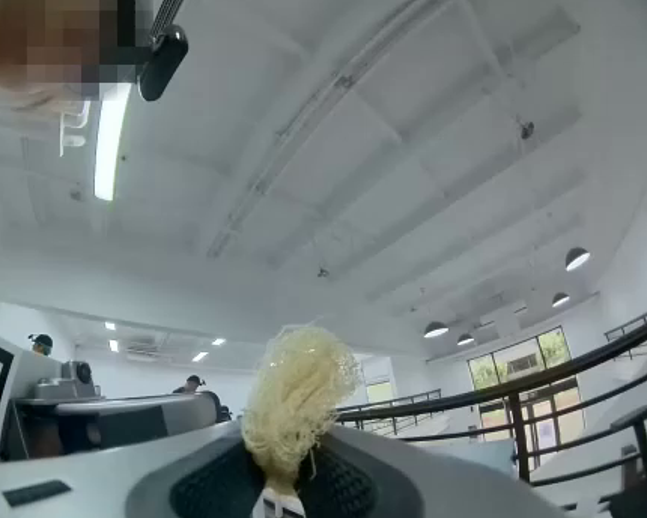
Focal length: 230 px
Is pixel x=441, y=118 more distant from the camera than 4 m?
=> No
For pixel x=375, y=336 and pixel x=160, y=148, how much farther from the camera is the first? Answer in m.
=> 3.69 m
Could you work out the distance between pixel x=414, y=191 and pixel x=280, y=294? Answer in m.
=> 2.86 m
Where along the depth axis is pixel x=78, y=252, counting from the camera? Answer in m.
=> 1.94 m
From this vantage point, how far off is pixel x=280, y=294? Answer in m.
=> 4.07 m
For this image, determine the depth of pixel x=403, y=374. Answer in m.
=> 6.20 m
Depth reading at pixel x=414, y=191? Answer in m.
=> 3.64 m
